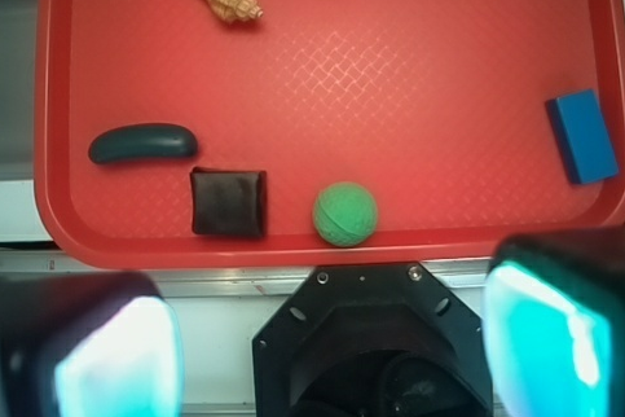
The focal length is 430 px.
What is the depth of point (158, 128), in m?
0.274
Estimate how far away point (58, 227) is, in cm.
26.9
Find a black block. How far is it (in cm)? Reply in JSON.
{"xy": [228, 201], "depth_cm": 26.5}
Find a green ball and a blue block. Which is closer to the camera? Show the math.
Green ball: pixel (347, 214), depth ≈ 25.0 cm
Blue block: pixel (584, 136), depth ≈ 27.9 cm
Compare the depths: 25.0 < 27.9
Closer to the camera: green ball
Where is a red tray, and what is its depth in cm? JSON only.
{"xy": [460, 90], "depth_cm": 29.2}
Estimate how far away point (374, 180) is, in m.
0.287
